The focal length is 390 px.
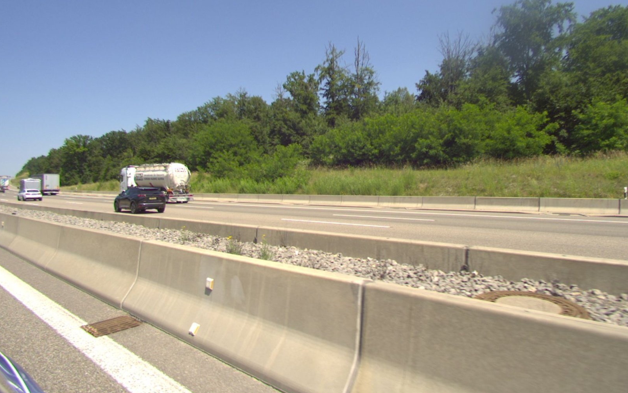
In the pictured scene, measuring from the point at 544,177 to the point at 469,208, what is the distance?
22.6 feet

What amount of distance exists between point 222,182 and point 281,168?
30.1 feet

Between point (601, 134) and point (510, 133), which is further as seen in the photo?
point (510, 133)

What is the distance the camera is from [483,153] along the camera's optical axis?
120ft

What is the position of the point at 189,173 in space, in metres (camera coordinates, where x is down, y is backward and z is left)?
(-2.01, -35.79, 11.26)

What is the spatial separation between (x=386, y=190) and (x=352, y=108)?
144ft

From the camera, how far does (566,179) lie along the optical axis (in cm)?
2491

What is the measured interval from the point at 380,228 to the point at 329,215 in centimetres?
757

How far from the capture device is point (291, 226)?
590 inches

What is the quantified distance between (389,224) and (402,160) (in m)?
26.8

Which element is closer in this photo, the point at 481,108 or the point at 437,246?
the point at 437,246

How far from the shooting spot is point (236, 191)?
154 feet

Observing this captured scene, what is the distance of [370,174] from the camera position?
3731 cm

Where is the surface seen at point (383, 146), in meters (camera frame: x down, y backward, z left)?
(-5.21, -41.44, -7.41)

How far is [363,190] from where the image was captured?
33147 mm

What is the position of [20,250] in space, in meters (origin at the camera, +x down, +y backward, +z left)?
(1.16, -8.89, 6.47)

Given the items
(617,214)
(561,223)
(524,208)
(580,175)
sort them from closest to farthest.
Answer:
(561,223) < (617,214) < (524,208) < (580,175)

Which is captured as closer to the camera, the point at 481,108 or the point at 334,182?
the point at 334,182

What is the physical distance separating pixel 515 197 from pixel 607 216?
690cm

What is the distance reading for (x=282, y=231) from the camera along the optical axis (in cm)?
1321

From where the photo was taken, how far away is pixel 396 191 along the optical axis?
30627mm

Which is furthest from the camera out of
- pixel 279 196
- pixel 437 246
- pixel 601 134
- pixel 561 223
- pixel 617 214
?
pixel 279 196

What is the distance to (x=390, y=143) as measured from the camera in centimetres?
4311
